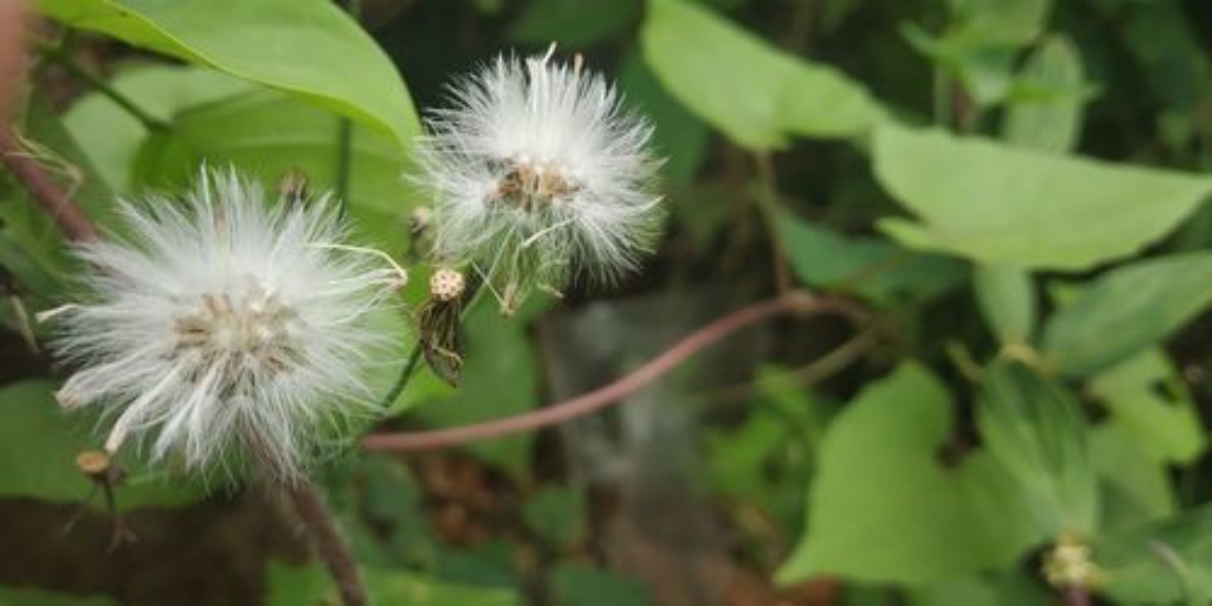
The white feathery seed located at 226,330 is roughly 0.9 inches across.
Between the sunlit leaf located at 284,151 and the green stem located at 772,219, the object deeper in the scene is the green stem.
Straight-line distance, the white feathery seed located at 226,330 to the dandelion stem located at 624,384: 2.6 inches.
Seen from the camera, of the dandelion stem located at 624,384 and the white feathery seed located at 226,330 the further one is the dandelion stem.
